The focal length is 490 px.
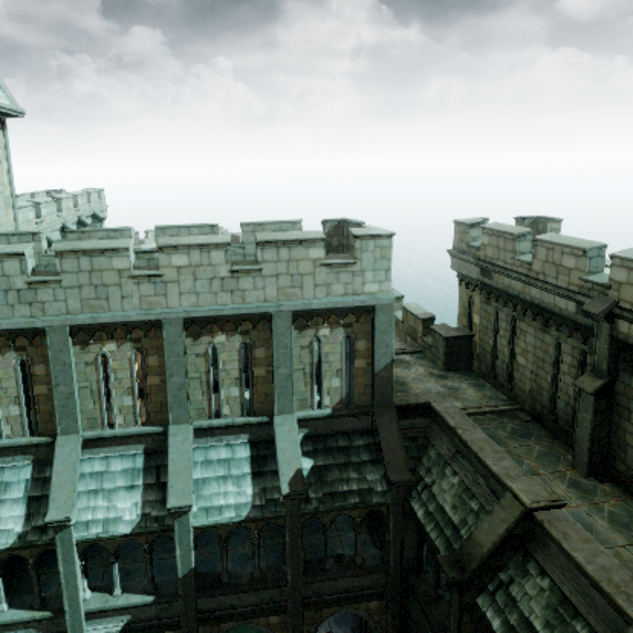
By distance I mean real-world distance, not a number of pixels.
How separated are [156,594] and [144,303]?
8.67 metres

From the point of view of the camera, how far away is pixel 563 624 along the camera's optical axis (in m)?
10.9

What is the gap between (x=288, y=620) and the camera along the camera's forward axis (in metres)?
16.2

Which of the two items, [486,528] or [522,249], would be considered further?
[522,249]

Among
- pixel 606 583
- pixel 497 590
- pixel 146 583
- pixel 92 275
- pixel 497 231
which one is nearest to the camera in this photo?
pixel 606 583

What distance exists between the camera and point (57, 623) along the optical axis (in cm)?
1481

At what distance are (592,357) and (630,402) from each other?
52.2 inches

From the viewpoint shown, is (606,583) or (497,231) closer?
(606,583)

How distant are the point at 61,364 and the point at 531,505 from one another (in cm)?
1242

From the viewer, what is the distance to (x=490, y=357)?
19280 mm

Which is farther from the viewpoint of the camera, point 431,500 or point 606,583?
point 431,500

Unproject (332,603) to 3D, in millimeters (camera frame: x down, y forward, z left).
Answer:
(8732, 16421, -396)

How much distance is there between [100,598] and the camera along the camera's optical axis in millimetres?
15018

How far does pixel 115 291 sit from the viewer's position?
44.0 feet

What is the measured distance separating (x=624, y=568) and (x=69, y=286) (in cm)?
1409

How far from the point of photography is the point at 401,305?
949 inches

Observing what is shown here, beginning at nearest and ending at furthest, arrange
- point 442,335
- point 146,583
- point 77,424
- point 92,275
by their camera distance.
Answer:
point 92,275, point 77,424, point 146,583, point 442,335

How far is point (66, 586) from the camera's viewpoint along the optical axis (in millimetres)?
14268

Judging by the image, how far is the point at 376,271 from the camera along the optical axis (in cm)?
1494

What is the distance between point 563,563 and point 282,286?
909cm

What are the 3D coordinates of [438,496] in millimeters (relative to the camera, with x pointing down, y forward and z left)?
(4994, 14988, -3373)

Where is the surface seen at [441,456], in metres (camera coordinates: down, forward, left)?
(4.10, 15.72, -3.67)

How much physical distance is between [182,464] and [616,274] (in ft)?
41.5
